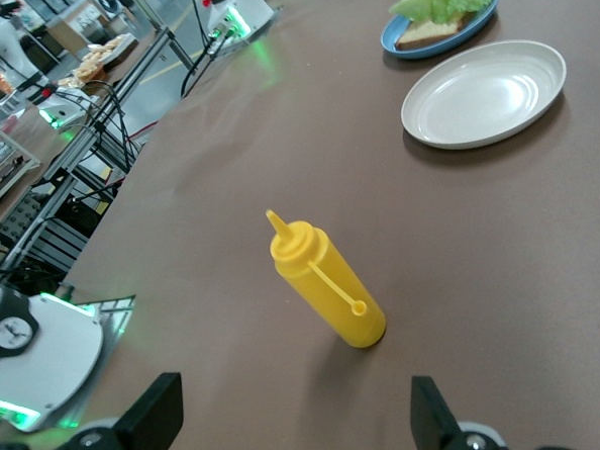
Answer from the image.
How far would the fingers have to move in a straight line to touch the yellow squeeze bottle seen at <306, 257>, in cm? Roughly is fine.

approximately 13 cm

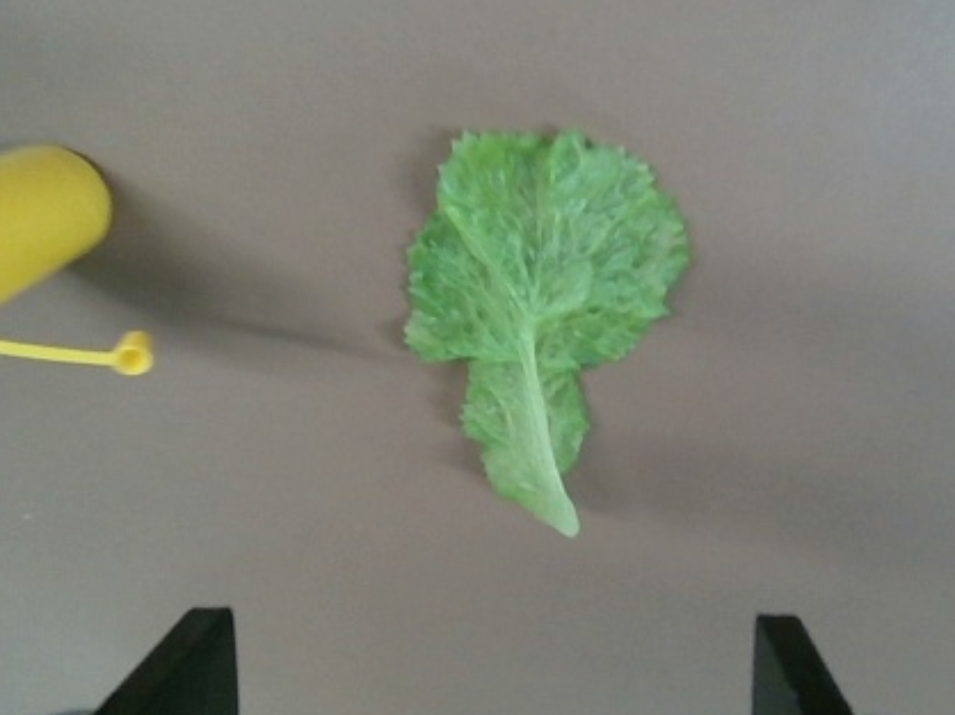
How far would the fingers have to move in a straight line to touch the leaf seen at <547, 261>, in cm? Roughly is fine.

approximately 22 cm

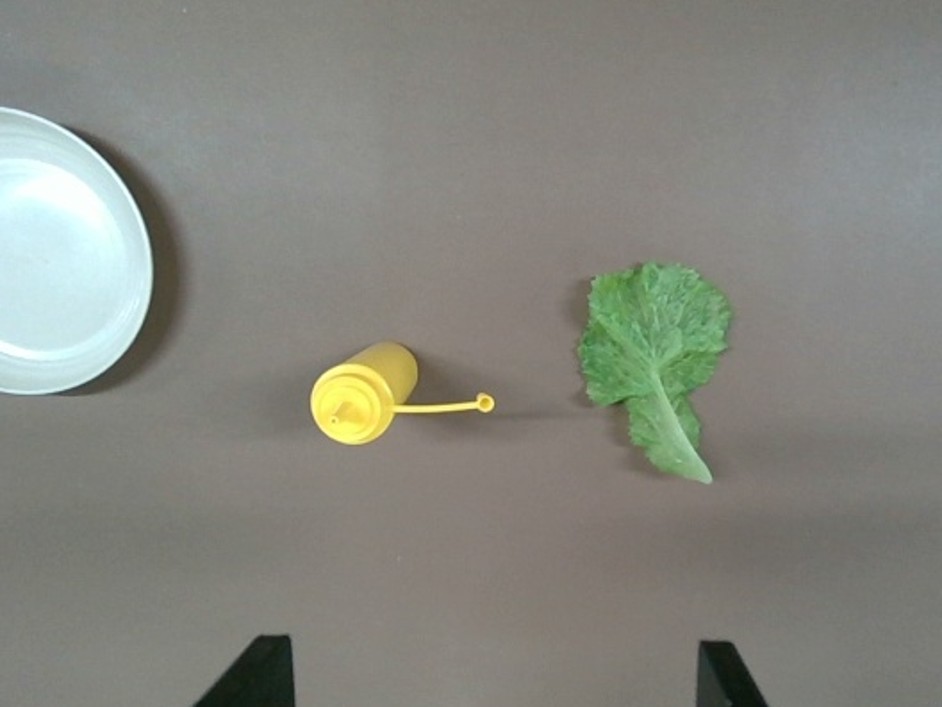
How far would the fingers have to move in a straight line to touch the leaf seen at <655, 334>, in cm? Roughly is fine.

approximately 38 cm

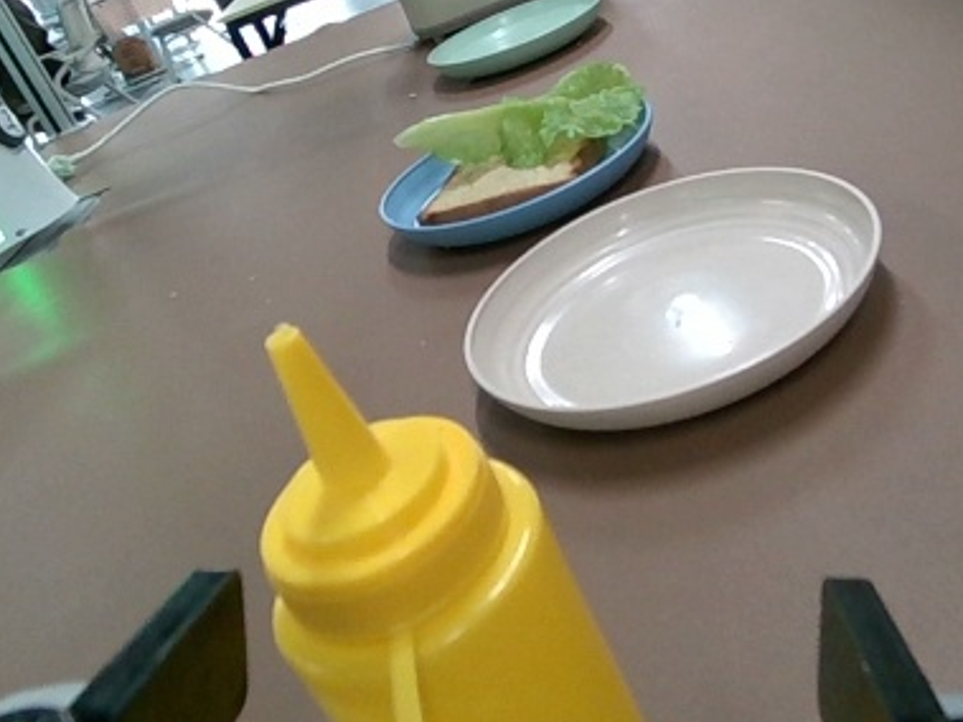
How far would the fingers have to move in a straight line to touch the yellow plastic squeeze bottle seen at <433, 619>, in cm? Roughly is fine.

approximately 2 cm

